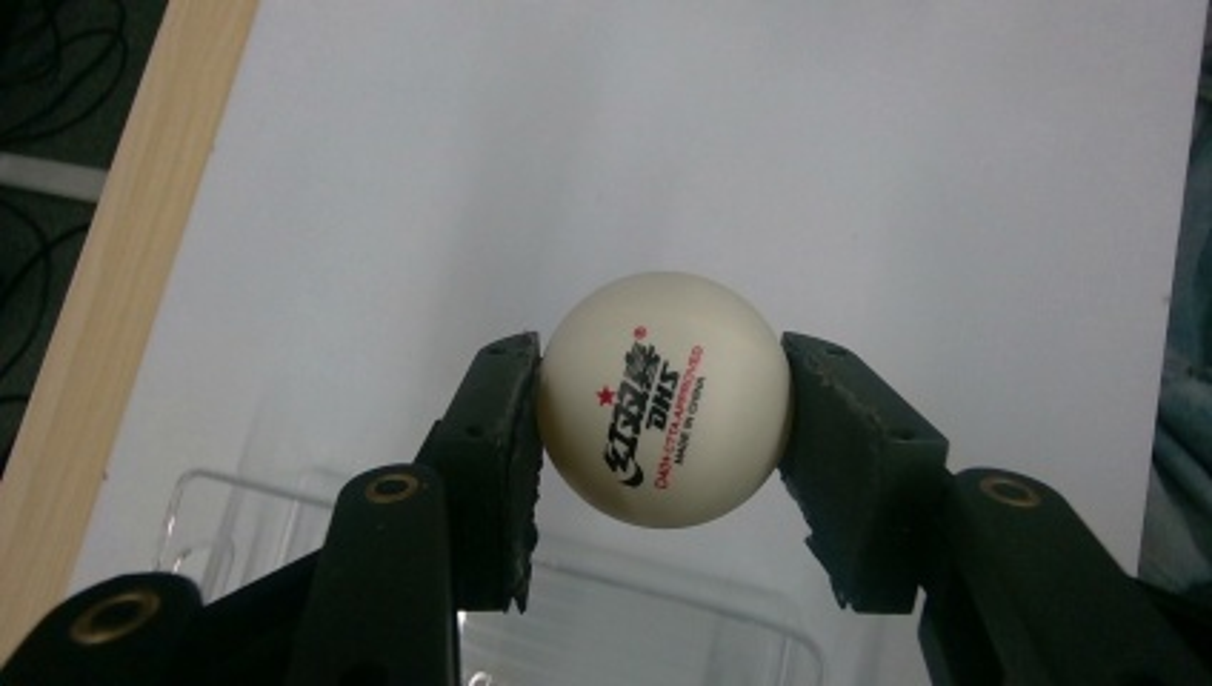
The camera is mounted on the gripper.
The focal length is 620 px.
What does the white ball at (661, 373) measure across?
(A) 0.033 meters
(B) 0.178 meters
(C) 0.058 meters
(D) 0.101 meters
A
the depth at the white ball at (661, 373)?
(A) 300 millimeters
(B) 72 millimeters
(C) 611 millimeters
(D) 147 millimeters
B
